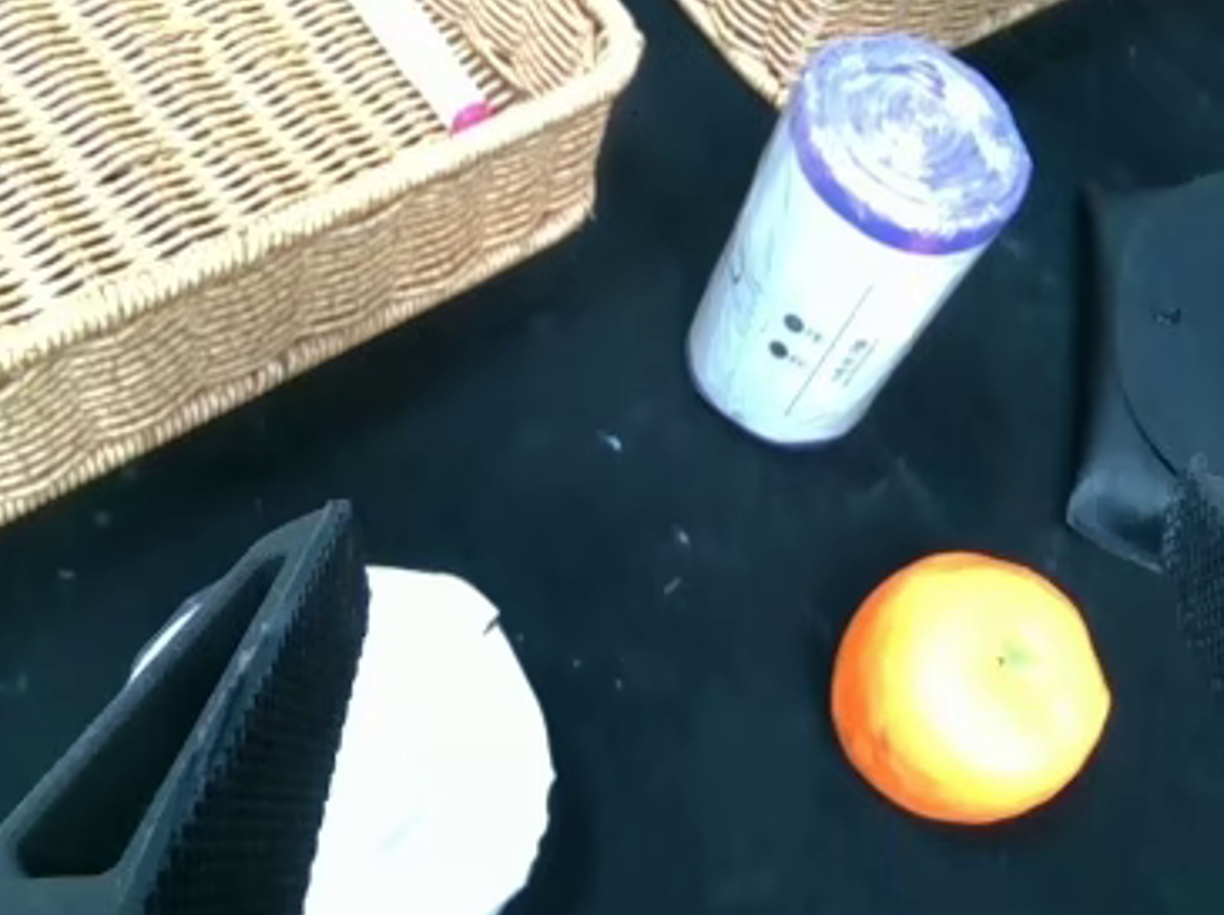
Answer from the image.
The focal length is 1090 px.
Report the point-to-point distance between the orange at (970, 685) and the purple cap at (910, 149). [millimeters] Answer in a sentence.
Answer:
In the real scene, the orange at (970, 685) and the purple cap at (910, 149) are separated by 136 mm, point to point.
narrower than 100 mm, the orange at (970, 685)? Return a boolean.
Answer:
true
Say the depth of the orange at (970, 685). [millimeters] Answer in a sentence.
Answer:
The range from the camera to the orange at (970, 685) is 283 mm.
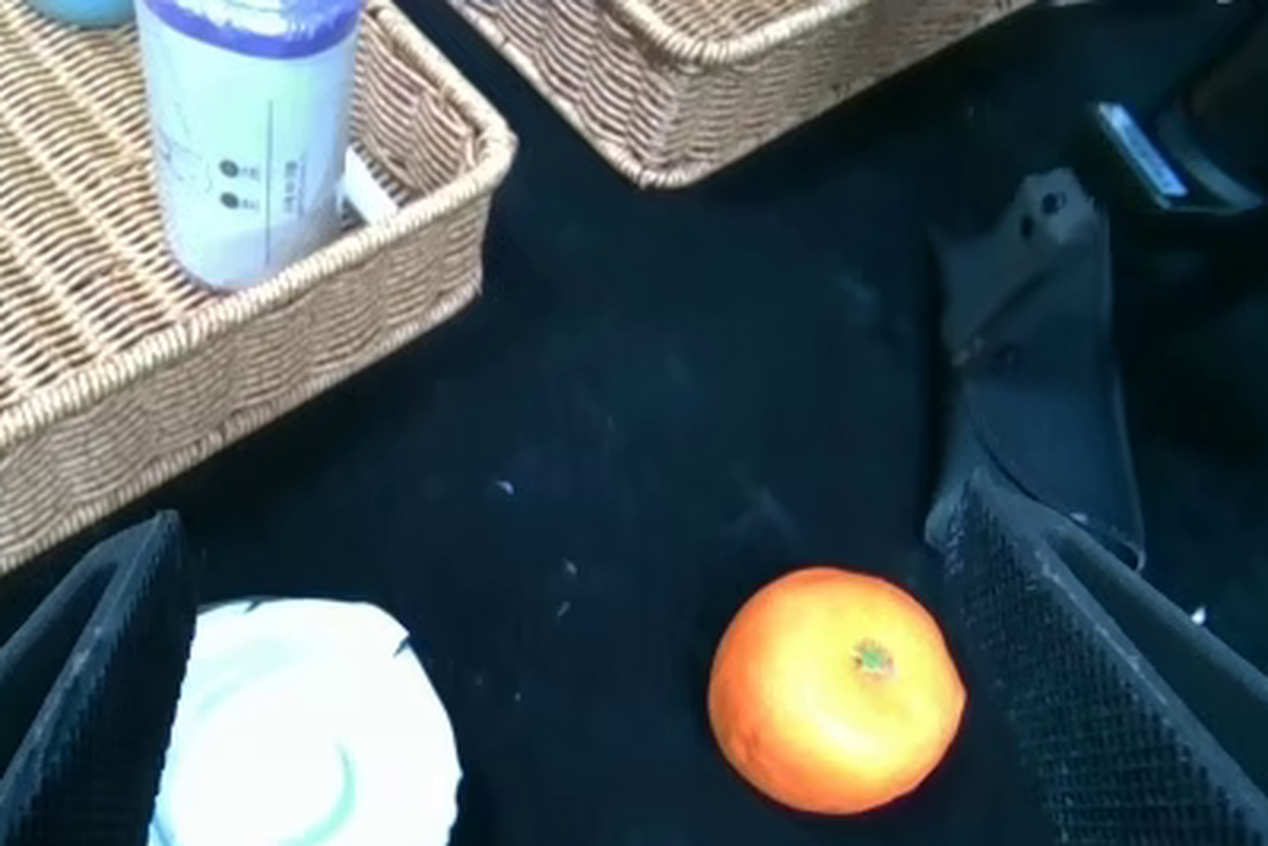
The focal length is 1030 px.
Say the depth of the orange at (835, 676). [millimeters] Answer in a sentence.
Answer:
The range from the camera to the orange at (835, 676) is 296 mm.
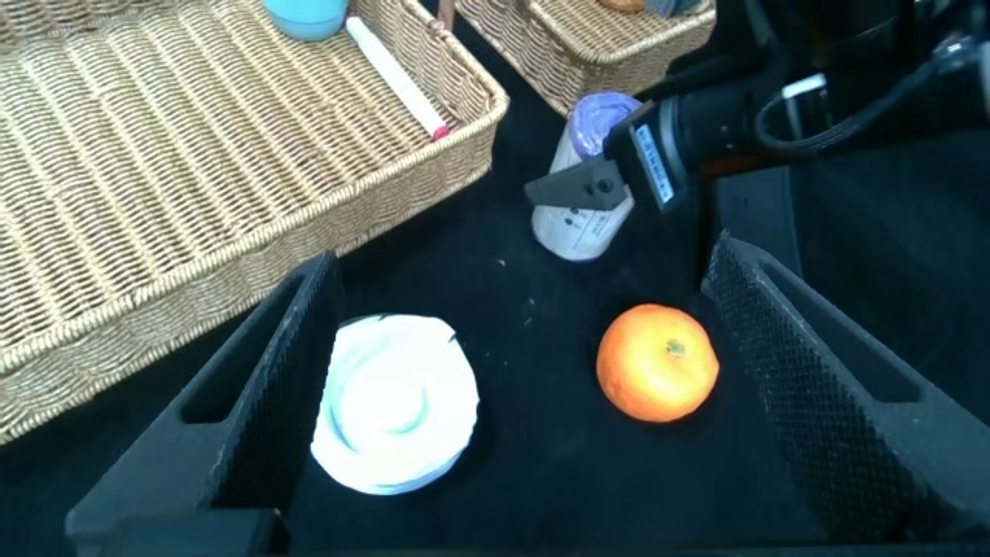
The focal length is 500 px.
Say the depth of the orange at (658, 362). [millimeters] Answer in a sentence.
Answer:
The range from the camera to the orange at (658, 362) is 304 mm.
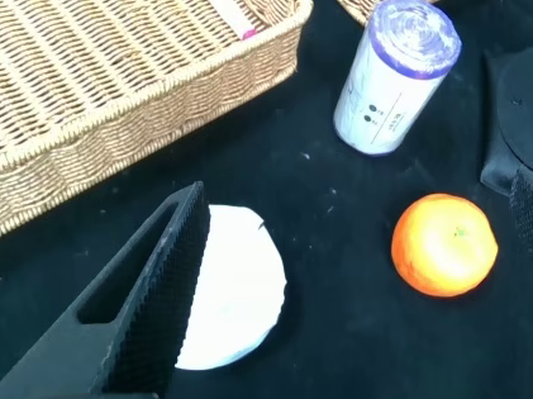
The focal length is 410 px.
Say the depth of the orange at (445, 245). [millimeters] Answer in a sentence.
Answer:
The range from the camera to the orange at (445, 245) is 280 mm.
